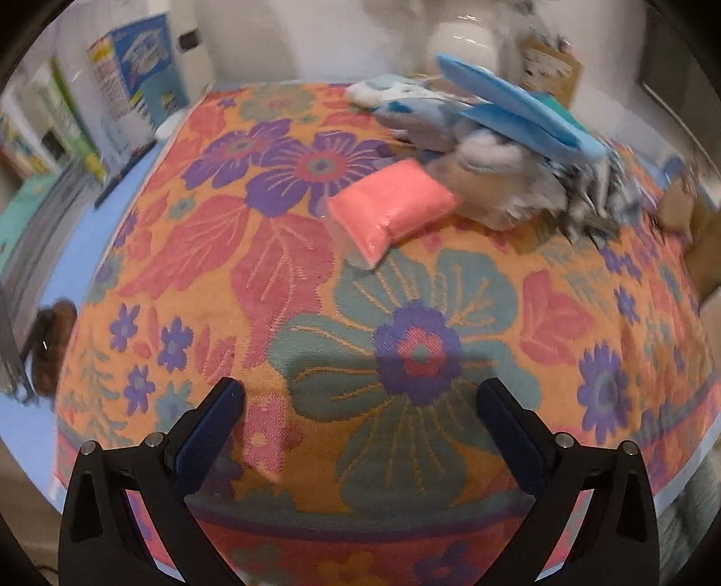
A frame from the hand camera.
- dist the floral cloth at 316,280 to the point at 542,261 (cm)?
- 13.5 cm.
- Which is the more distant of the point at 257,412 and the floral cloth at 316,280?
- The floral cloth at 316,280.
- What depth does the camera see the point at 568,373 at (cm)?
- 10.8 cm.
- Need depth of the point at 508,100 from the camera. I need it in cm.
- 8.6 cm.
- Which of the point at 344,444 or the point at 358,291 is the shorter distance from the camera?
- The point at 344,444.
